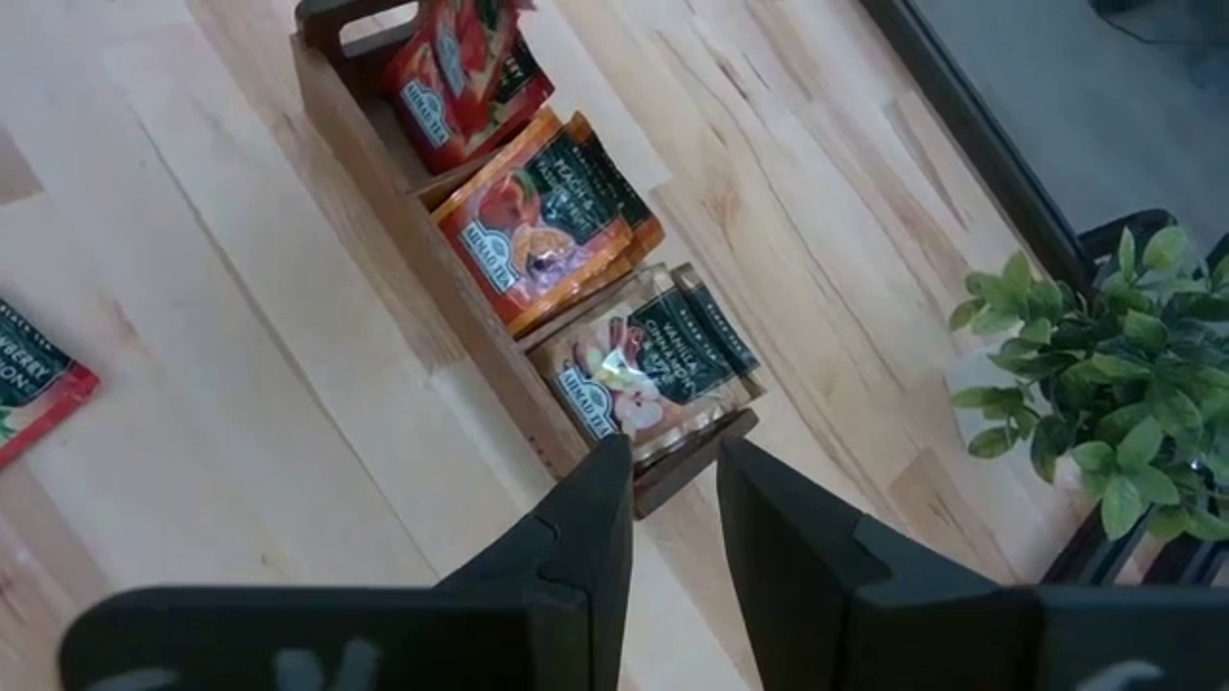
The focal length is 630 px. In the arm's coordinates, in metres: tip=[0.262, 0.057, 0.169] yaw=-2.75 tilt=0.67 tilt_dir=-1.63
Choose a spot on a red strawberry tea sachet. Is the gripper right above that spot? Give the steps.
Red strawberry tea sachet: at (48, 382)
Spot straight below the gripper: (505, 479)
Offset right in the picture ~ -0.175 m
Offset up in the picture ~ 0.033 m
Picture right, in the arm's axes = (cos(yaw), sin(yaw)) = (cos(-2.75), sin(-2.75)) = (-0.924, -0.382)
Picture up, in the arm's axes = (-sin(yaw), cos(yaw)) = (0.382, -0.924)
Move = offset right * picture right + offset up * picture up = -0.175 * (-0.924, -0.382) + 0.033 * (0.382, -0.924) = (0.174, 0.036) m
New position = tip + move = (0.262, 0.057) + (0.174, 0.036) = (0.436, 0.093) m
Length of the move = sqrt(0.174**2 + 0.036**2) = 0.178 m
Lined up (within 0.02 m)? 0.178 >= 0.02, so no
